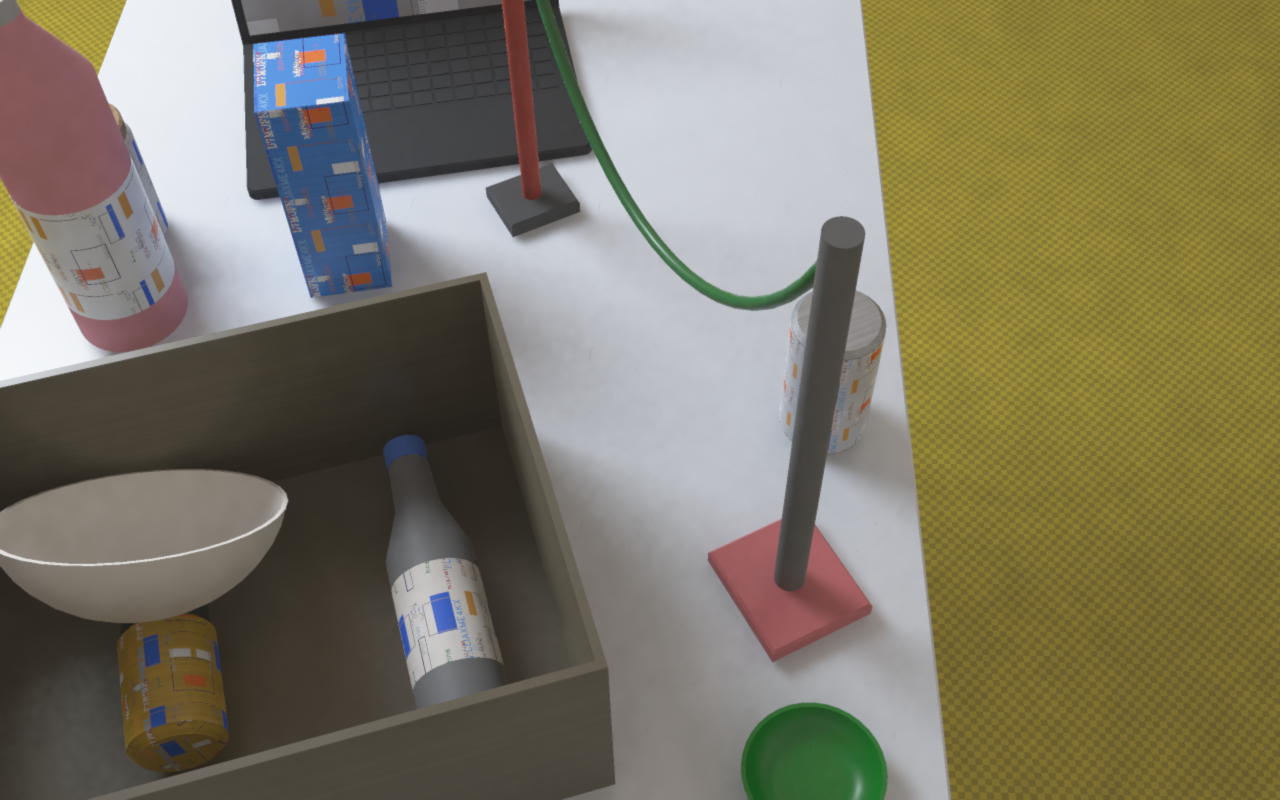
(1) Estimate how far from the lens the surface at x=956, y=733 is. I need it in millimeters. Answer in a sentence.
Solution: It's roughly 1627 millimetres from the lens.
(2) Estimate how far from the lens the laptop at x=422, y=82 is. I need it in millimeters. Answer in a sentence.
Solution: It's roughly 1278 millimetres from the lens.
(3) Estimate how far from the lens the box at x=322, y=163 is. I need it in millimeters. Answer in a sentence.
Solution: It's roughly 1028 millimetres from the lens.
